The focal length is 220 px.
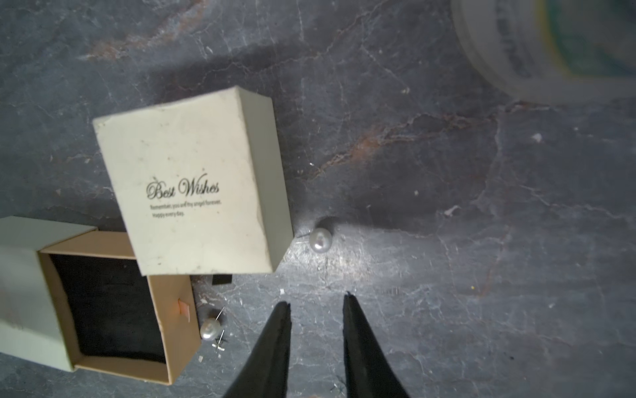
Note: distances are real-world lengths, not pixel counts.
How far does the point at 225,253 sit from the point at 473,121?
13.4 centimetres

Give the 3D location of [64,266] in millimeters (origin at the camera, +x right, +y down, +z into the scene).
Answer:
(-171, 47, 153)

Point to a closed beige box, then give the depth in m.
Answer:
(196, 185), 0.104 m

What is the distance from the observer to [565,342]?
0.402 feet

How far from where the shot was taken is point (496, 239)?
0.384 ft

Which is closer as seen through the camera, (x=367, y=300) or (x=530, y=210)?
(x=530, y=210)

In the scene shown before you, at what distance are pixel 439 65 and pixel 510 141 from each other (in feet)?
0.157

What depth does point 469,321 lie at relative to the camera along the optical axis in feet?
0.428

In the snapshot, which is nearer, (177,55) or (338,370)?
(177,55)

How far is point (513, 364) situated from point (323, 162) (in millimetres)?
158

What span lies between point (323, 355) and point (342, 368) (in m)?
0.016

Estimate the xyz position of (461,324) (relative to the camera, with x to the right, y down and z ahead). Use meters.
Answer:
(0.088, 0.073, 0.132)

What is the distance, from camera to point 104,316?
0.162 meters

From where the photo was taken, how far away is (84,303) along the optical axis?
0.161 m

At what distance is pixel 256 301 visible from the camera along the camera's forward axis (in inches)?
6.21

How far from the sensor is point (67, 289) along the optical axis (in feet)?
0.519

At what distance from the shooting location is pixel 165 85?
5.24 inches

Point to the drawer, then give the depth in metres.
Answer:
(103, 303), 0.159 metres
